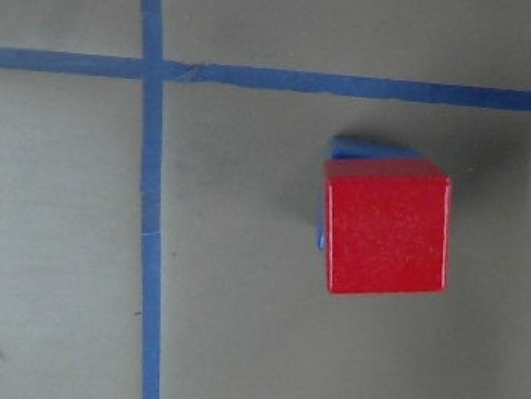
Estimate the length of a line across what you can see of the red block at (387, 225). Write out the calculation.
Real size ≈ 4.8 cm
Opposite edges: (326, 225), (448, 225)
Size in the image = 448 - 326 = 122 px
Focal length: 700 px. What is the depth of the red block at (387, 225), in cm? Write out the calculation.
Distance from the camera = focal length · real size / size in the image = 700 · 4.8 / 122 = 27.5 cm
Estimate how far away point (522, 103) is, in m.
0.364
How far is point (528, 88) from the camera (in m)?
0.362
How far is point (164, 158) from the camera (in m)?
0.365
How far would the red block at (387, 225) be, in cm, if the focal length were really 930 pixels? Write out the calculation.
Distance from the camera = focal length · real size / size in the image = 930 · 4.8 / 122 = 36.6 cm
